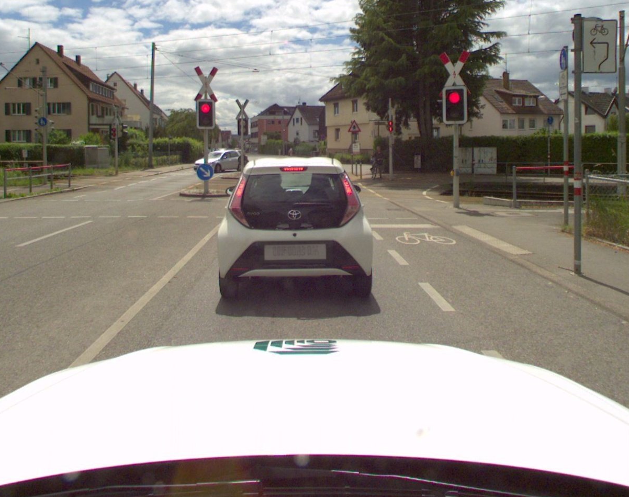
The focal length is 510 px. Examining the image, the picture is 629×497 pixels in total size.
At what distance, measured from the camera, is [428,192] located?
19780mm

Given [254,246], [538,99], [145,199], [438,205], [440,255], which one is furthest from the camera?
[538,99]

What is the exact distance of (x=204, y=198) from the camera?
16.3 m

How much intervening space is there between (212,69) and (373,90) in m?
12.7

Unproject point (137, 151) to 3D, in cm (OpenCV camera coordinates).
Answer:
(-1564, -828, 4311)

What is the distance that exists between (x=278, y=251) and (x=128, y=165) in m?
33.6

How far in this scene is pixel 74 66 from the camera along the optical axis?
58.4 metres

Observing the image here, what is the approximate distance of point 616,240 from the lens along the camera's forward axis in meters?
8.07

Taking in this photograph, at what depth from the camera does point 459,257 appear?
293 inches

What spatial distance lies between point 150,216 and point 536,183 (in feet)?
57.0

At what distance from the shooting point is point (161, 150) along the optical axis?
173 feet

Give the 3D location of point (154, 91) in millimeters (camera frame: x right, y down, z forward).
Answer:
(-12872, -12323, 38550)

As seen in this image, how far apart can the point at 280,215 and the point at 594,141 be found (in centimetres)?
2431

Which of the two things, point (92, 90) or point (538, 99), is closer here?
point (92, 90)

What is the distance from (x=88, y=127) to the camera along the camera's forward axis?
172ft

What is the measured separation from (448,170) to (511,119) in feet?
115

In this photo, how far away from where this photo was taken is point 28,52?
162 feet

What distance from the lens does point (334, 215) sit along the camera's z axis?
528 centimetres

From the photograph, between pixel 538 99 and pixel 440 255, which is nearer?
pixel 440 255

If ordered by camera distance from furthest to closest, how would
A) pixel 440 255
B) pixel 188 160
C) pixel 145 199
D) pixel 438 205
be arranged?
pixel 188 160
pixel 145 199
pixel 438 205
pixel 440 255

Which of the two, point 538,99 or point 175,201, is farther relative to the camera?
point 538,99

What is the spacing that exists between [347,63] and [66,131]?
3878 centimetres

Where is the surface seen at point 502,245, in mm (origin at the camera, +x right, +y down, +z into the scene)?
(2953, -98, 8363)
